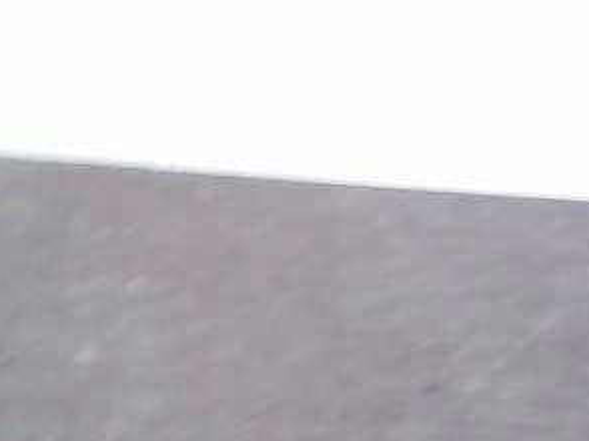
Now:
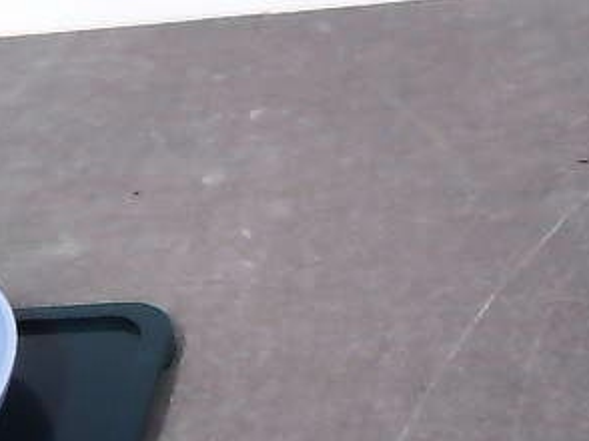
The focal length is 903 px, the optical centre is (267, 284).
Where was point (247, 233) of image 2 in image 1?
[116, 430]
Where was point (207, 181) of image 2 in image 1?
[79, 360]
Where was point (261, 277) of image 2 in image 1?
out of view
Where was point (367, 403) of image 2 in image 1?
out of view
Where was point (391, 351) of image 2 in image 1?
out of view
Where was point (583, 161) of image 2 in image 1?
[431, 388]
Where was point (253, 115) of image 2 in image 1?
[130, 286]
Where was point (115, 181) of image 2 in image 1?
out of view
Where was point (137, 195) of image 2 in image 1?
[7, 367]
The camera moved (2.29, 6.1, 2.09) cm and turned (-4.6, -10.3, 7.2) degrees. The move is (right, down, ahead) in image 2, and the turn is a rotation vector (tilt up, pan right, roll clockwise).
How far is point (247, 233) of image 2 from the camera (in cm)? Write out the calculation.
Match in image 1: (116, 430)
Lens distortion: small
Corrected for the turn = (116, 430) rotated by (4.6, 10.3, -7.2) degrees = (295, 362)
Parallax in y = 362 - 233 = 129 px
Pixels from centre = 362 - 284 = 78 px
Depth = (focal length * move down - pixels from centre * move ahead) / parallax = (903 * 6.1 - 78 * 2.09) / 129 = (5508.3 - 163.02) / 129 = 5345.28 / 129 = 41.4 cm
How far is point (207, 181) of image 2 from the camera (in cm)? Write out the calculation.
Match in image 1: (79, 360)
Lens distortion: small
Corrected for the turn = (79, 360) rotated by (4.6, 10.3, -7.2) degrees = (250, 299)
Parallax in y = 299 - 181 = 118 px
Pixels from centre = 299 - 284 = 15 px
Depth = (focal length * move down - pixels from centre * move ahead) / parallax = (903 * 6.1 - 15 * 2.09) / 118 = (5508.3 - 31.35) / 118 = 5476.95 / 118 = 46.4 cm
